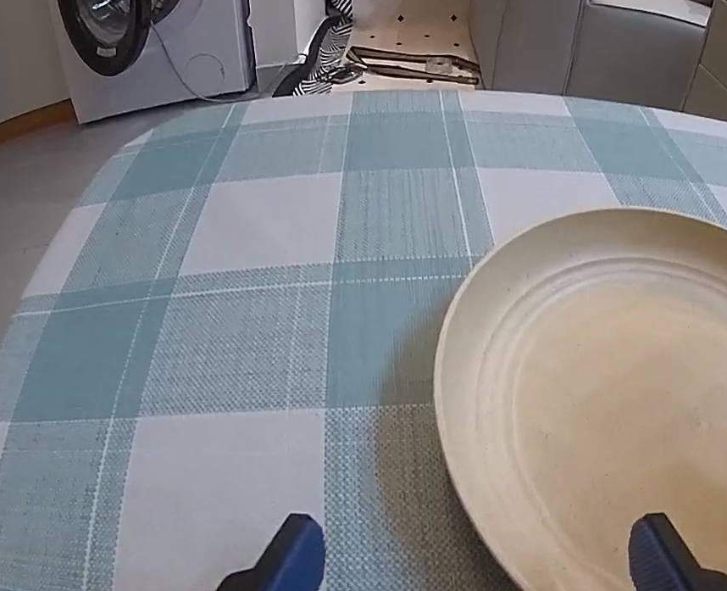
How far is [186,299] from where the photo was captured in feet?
0.75

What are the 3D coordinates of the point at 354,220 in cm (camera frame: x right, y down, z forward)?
(-0.5, -3.7, 25.5)

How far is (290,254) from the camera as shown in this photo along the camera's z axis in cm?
24.1

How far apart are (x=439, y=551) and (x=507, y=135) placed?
0.833ft

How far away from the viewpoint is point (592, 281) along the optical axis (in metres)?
0.20

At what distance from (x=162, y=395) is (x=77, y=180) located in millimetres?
1356

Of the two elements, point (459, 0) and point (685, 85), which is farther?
point (459, 0)

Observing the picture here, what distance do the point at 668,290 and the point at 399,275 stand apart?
0.12 meters

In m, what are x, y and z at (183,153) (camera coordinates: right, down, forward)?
(-0.122, -0.095, 0.323)

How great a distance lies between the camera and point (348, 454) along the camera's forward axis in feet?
0.55

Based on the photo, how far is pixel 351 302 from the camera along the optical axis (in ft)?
0.71

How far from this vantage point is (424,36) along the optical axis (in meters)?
1.76

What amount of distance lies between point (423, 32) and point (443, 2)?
0.14 metres

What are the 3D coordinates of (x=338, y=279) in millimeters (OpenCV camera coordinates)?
(-11, -7, 227)

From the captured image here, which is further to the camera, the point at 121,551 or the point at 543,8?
the point at 543,8

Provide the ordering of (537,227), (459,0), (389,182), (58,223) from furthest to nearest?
1. (459,0)
2. (58,223)
3. (389,182)
4. (537,227)

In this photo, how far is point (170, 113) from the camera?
4.761 ft

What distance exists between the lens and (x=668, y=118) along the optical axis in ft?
1.09

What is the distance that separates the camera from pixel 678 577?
0.07 m

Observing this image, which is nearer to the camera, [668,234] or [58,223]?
[668,234]

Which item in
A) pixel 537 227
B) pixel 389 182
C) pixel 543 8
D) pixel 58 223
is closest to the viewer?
pixel 537 227

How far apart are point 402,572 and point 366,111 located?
28.7 cm
